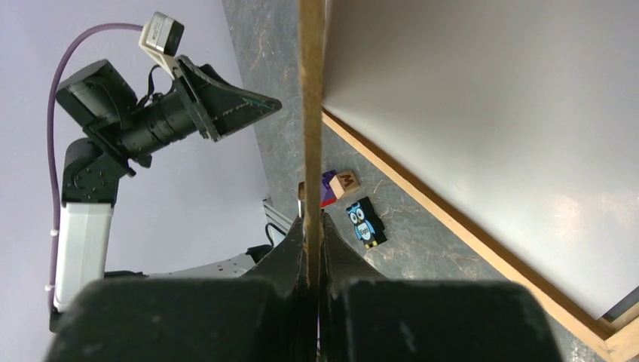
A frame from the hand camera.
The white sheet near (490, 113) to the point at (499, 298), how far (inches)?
11
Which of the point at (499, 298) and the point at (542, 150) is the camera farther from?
point at (542, 150)
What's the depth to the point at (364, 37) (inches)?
15
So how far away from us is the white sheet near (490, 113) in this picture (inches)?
11
